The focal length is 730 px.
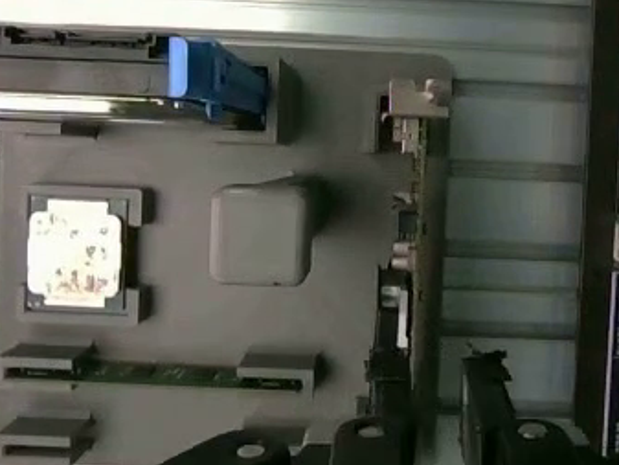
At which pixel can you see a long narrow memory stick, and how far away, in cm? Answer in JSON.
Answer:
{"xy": [160, 372], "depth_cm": 35.9}

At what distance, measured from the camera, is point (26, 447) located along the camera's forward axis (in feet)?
1.187

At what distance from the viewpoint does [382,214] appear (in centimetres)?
35.4

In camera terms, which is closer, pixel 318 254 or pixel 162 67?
pixel 162 67

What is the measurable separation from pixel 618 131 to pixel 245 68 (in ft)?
0.589

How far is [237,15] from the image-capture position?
1.160ft

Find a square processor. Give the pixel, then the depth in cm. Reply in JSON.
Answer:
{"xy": [72, 250], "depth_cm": 35.4}

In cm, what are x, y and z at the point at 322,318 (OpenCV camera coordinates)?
(0.7, 4.2, 36.3)

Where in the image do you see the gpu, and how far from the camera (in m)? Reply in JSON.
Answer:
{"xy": [401, 265], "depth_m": 0.287}

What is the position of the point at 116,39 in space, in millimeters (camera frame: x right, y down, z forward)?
(-54, -54, 206)

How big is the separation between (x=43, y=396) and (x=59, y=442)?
3.2 cm

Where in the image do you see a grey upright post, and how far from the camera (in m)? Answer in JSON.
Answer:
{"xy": [261, 232], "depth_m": 0.217}

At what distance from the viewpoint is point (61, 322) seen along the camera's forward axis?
36.3 cm

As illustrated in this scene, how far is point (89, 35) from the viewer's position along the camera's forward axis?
0.678 feet

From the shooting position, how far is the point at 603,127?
1.068 ft

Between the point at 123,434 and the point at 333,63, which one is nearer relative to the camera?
the point at 333,63

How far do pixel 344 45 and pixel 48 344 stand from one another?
0.205 m

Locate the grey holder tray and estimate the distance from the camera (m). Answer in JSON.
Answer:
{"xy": [346, 90], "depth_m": 0.348}

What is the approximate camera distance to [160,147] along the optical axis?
1.181ft

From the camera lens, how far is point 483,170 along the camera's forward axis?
350mm

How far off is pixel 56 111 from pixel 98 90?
0.64 inches

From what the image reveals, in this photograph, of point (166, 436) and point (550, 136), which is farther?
point (166, 436)
